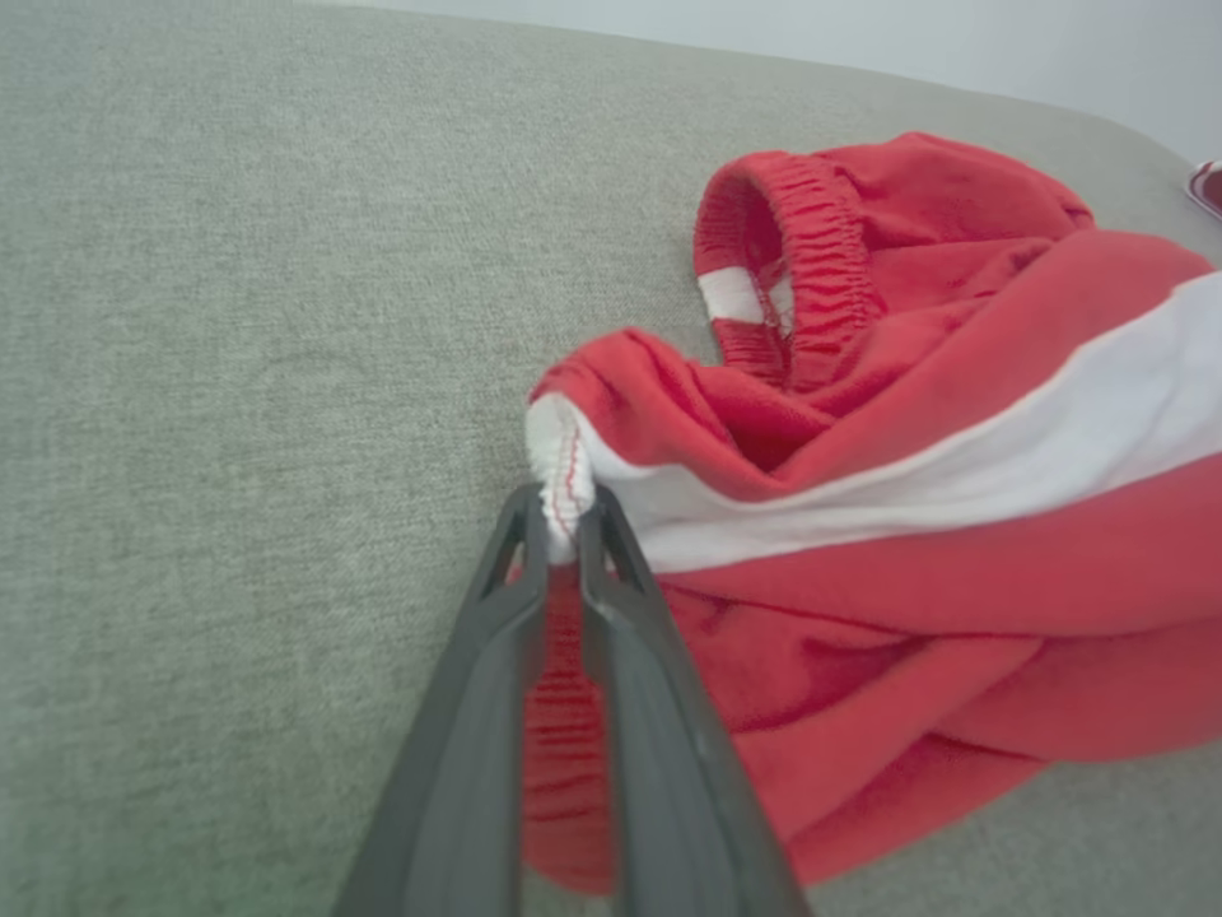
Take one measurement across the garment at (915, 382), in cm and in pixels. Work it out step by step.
Physical size ≈ 14.5 cm
Edges: (833, 151), (1051, 761)
Apparent size = √((1051 - 833)² + (761 - 151)²) = 648 px
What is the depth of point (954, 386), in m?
0.104
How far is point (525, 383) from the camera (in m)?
0.140
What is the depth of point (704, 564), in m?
0.108
